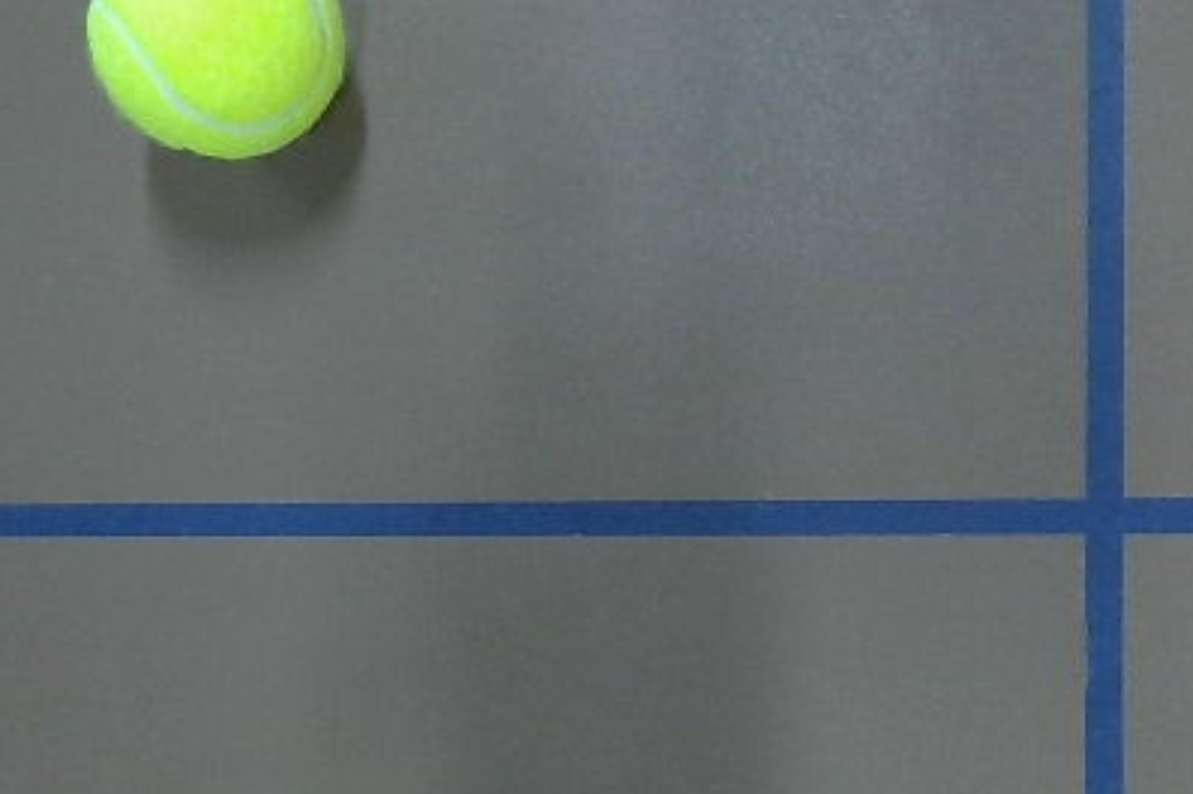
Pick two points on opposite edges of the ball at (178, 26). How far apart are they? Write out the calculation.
Physical size ≈ 6.7 cm
Edge pixels: (88, 26), (343, 26)
Size in the image = 343 - 88 = 255 px
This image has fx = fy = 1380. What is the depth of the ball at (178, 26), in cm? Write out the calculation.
Distance = focal length · physical size / size in the image = 1380 · 6.7 / 255 = 36.3 cm
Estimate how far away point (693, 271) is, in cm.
40.4
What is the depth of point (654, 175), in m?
0.41
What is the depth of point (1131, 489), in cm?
38.6
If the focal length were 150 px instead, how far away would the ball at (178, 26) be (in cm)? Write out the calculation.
Distance = focal length · physical size / size in the image = 150 · 6.7 / 255 = 3.9 cm
